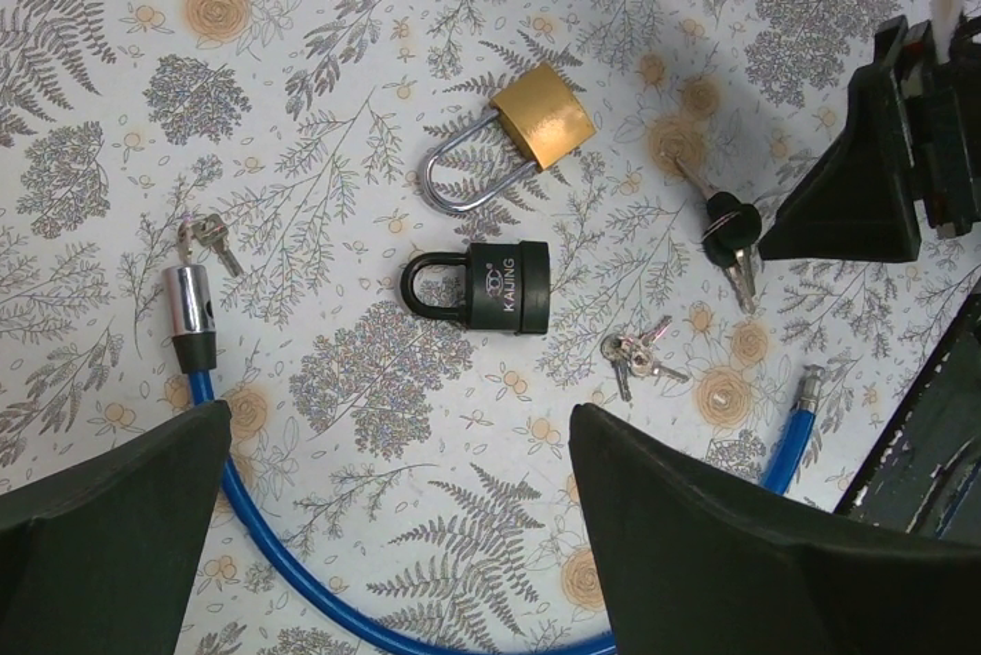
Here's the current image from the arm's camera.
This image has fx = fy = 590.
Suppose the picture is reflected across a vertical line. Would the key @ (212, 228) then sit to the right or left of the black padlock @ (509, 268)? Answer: Right.
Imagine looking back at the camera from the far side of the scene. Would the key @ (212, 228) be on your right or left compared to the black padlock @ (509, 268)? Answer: Right.
